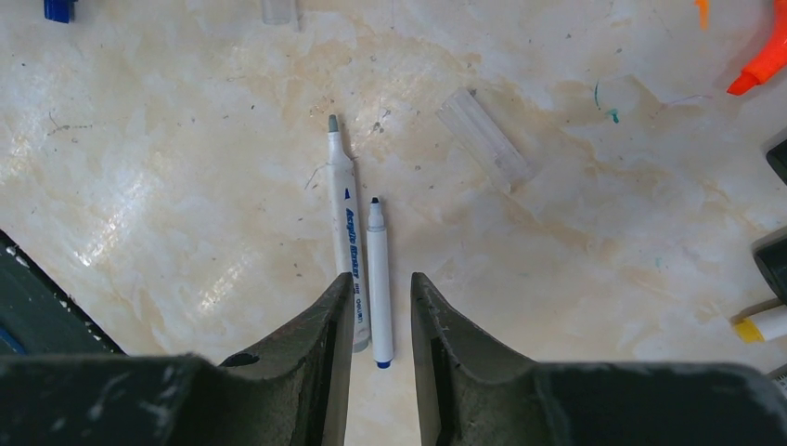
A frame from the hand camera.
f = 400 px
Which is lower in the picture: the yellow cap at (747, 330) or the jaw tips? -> The yellow cap at (747, 330).
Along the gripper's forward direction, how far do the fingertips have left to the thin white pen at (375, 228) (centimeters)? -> 3.6 centimetres.
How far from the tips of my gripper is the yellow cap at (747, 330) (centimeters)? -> 14.3 centimetres.
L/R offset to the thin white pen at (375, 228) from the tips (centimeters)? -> Left: 0.4 centimetres.
